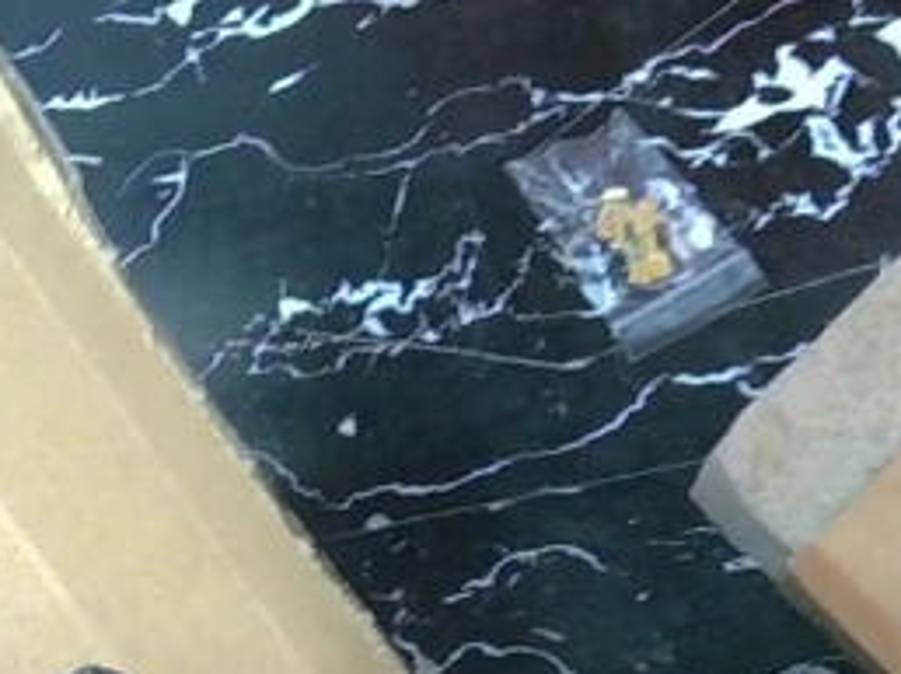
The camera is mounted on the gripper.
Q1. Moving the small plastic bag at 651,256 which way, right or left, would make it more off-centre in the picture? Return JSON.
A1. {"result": "right"}

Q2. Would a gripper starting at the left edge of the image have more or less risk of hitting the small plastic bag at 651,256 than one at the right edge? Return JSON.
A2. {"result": "less"}

